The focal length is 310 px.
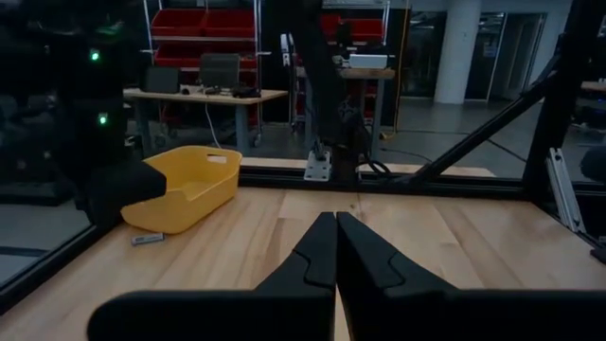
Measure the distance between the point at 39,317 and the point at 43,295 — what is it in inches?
1.53

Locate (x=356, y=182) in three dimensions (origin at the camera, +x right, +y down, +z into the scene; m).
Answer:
(0.103, 0.018, 0.616)

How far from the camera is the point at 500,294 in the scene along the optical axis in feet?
0.115

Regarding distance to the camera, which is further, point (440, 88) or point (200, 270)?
point (440, 88)

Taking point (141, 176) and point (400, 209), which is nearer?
point (141, 176)

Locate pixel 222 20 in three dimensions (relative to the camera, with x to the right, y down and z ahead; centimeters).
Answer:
(-89.1, -165.9, 330.7)

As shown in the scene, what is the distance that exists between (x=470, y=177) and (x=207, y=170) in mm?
547

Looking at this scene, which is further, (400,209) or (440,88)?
(440,88)

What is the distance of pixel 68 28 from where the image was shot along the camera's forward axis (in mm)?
260

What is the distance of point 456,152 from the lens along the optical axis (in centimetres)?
57.3

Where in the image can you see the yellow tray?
[188, 189]

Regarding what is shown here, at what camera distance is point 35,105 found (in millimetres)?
263

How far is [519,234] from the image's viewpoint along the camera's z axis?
475 millimetres

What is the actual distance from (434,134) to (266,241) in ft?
12.981

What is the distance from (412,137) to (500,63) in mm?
2450

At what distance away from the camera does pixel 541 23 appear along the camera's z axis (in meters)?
4.575

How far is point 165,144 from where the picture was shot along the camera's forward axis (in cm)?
342.1

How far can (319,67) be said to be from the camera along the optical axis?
0.492 meters
